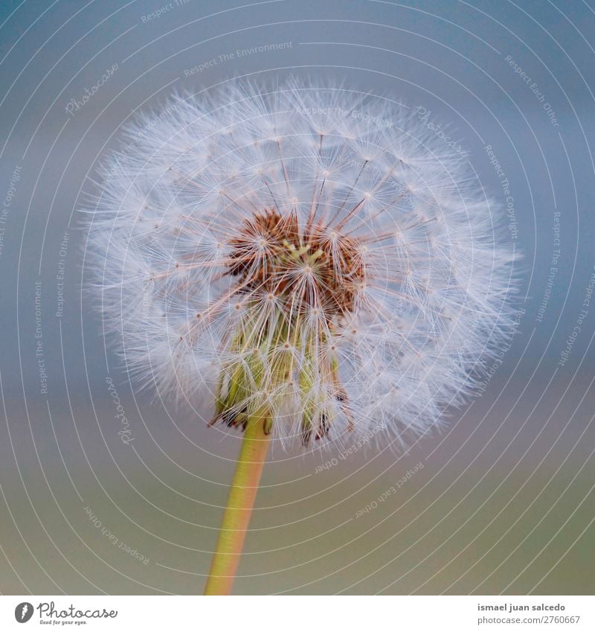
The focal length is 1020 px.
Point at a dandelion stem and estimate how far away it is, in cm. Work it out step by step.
Pixel: (239, 508)
Edges: (216, 594), (261, 417)
Span in pixels = √((261 − 216)² + (594 − 417)²) = 183 px
True span ≈ 1.8 cm
Distance from the camera = focal length × true span ÷ span in pixels = 1020 × 1.8 ÷ 183 = 10.0 cm
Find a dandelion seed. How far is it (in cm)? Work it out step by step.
Pixel: (301, 263)
Edges: (100, 196), (506, 330)
Span in pixels = √((506 − 100)² + (330 − 196)²) = 428 px
True span ≈ 4.4 cm
Distance from the camera = focal length × true span ÷ span in pixels = 1020 × 4.4 ÷ 428 = 10.5 cm
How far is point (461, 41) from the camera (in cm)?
11.9
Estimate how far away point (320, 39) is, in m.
0.119
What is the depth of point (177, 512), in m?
0.117
